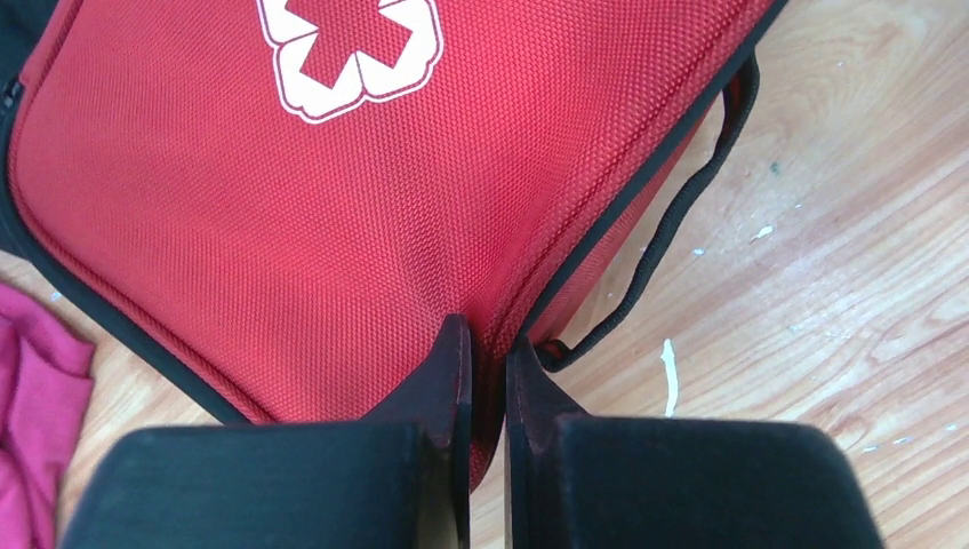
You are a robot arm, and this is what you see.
Straight-line range from the fingertips to the magenta cloth near (45, 359): 30.2 cm.
